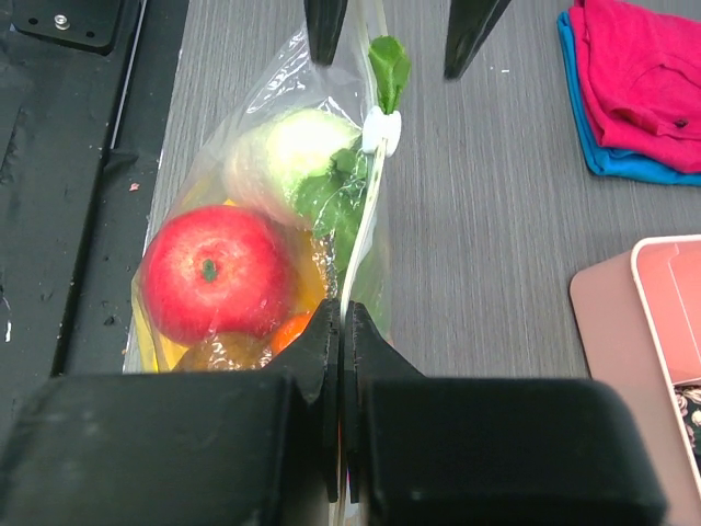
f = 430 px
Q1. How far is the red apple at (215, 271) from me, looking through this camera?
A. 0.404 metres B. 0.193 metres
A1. B. 0.193 metres

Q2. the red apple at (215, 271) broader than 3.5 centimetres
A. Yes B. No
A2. A. Yes

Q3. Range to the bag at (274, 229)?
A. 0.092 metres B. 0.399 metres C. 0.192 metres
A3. C. 0.192 metres

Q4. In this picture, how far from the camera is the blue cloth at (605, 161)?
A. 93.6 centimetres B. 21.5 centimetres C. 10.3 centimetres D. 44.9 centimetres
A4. D. 44.9 centimetres

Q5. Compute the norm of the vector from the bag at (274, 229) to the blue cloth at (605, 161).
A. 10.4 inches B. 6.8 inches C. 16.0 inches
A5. C. 16.0 inches

